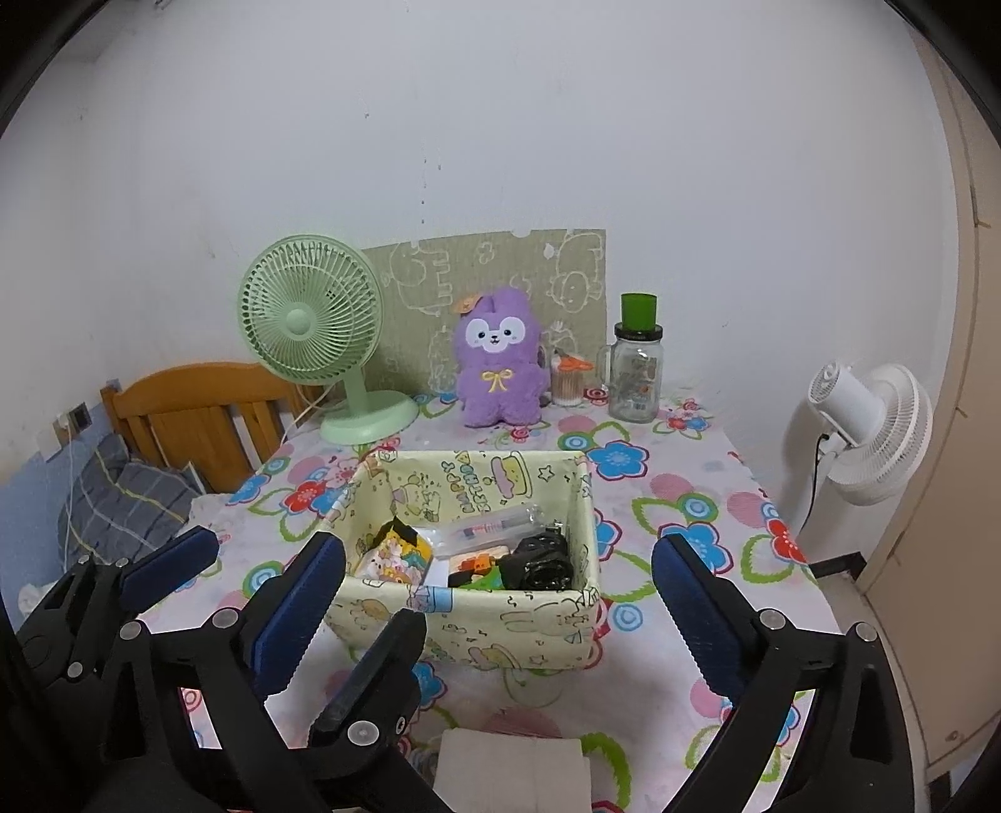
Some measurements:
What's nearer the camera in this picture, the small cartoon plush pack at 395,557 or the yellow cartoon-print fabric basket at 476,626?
yellow cartoon-print fabric basket
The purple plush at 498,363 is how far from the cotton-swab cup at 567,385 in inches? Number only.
4.8
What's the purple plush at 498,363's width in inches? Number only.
4.9
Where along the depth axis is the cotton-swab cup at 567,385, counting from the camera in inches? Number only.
23.7
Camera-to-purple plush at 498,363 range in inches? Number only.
21.9
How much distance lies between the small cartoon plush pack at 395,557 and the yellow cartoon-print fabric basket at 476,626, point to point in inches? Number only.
4.5
